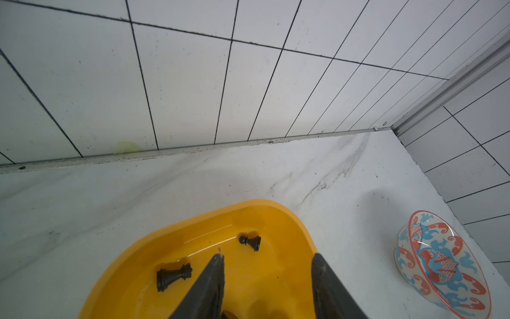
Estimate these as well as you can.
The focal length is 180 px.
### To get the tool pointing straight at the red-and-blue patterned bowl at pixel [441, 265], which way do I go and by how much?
right: 0.261 metres, then down: 0.160 metres

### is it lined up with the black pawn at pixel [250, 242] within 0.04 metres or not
no

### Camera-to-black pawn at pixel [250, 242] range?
approximately 0.198 metres

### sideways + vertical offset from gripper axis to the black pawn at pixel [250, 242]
left: 0.015 metres, then down: 0.077 metres

